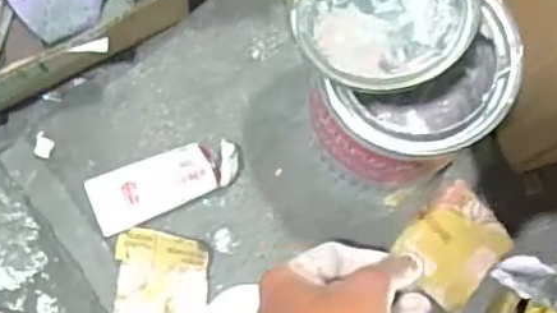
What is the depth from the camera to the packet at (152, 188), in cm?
47.9
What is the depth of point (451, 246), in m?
0.444
